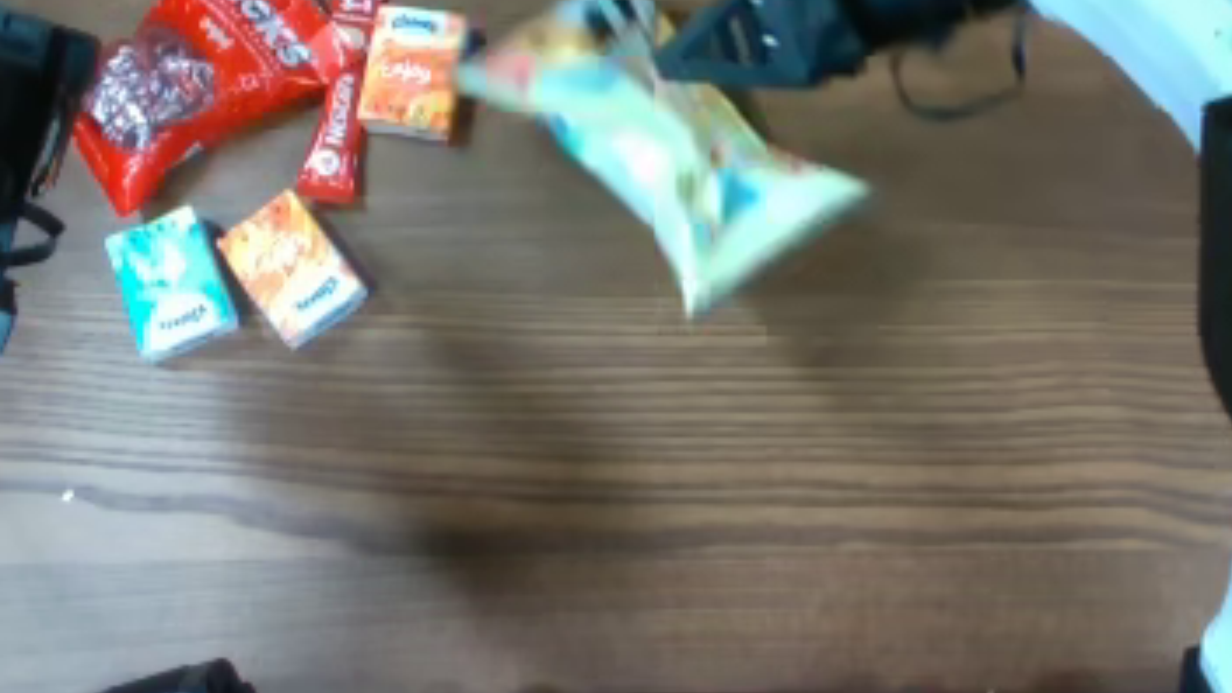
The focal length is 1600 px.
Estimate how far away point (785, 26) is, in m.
0.78
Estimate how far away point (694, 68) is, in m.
0.79
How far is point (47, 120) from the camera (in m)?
0.64
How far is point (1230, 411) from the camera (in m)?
0.56
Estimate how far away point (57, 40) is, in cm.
65.8
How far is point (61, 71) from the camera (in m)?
0.66
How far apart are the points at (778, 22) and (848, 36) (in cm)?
5.2
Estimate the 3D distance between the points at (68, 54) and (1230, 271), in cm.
45.8
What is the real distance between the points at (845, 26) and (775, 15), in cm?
5.1
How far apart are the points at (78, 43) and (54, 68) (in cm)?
1.4
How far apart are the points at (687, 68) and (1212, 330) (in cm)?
31.9
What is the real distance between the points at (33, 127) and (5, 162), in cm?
2.2
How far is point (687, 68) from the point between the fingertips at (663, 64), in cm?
1.4
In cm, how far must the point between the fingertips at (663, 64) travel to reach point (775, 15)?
6.2
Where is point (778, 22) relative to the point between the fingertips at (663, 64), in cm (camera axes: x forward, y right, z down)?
-2.0, 5.6, -1.9
